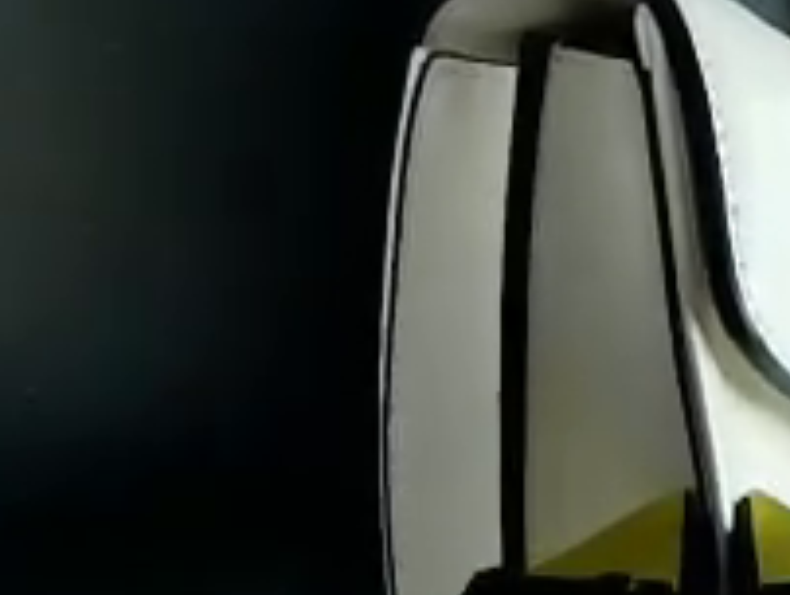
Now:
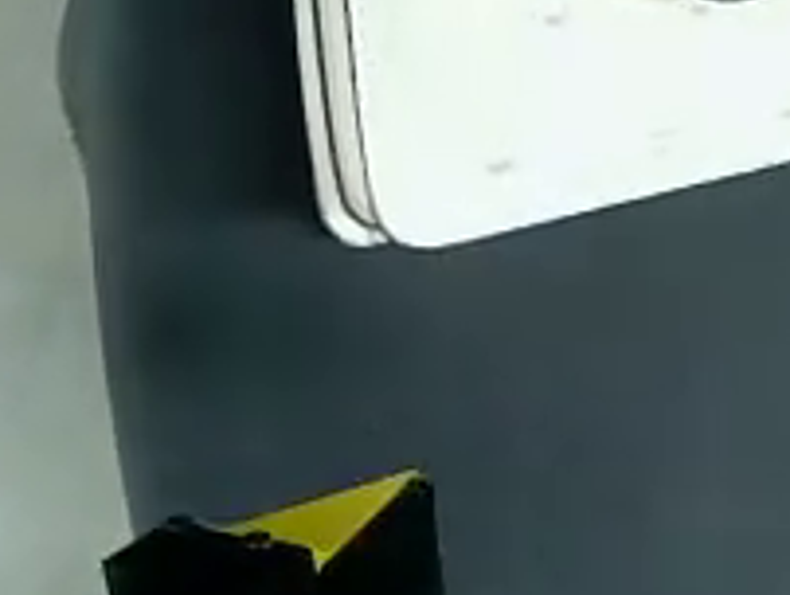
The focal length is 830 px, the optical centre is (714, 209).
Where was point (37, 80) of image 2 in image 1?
out of view
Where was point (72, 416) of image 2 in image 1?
out of view
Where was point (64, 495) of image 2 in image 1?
out of view
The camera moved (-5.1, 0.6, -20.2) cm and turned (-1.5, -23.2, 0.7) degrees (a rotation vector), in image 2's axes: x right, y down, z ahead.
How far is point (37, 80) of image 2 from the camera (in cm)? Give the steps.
In image 1: out of view, so can't triangulate
Depth by eye ≈ 67.1 cm
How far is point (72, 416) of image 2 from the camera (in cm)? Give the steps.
In image 1: out of view, so can't triangulate
Depth by eye ≈ 70.7 cm
